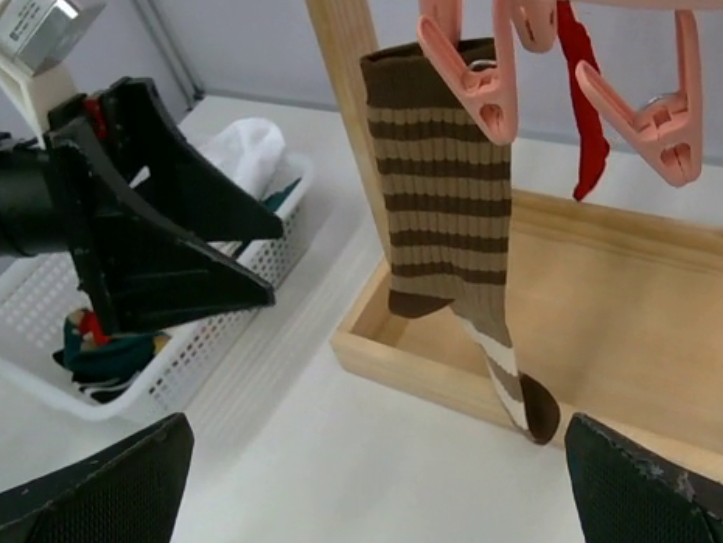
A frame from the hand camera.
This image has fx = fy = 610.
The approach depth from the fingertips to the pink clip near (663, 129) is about 0.09 metres.
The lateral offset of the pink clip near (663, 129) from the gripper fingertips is 0.09 metres to the right.
